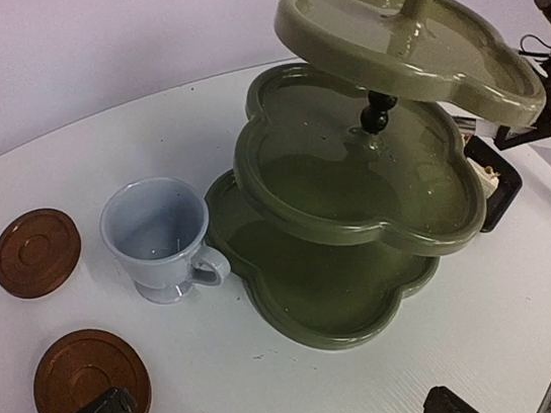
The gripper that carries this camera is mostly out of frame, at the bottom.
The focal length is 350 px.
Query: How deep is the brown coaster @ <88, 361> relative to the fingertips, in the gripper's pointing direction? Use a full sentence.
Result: Depth-wise, along the approach, the brown coaster @ <88, 361> lies in front of the fingers by 12.2 centimeters.
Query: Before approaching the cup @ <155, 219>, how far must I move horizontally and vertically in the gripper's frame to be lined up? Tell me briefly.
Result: You'd move 11.5 centimeters left and 2.9 centimeters down.
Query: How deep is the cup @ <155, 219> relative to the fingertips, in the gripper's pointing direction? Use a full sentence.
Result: The fingertips would draw level with the cup @ <155, 219> after a forward move of 21.8 centimeters.
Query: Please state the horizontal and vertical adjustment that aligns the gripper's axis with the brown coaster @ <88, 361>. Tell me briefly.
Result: Go 16.8 centimeters left and 12.4 centimeters down.
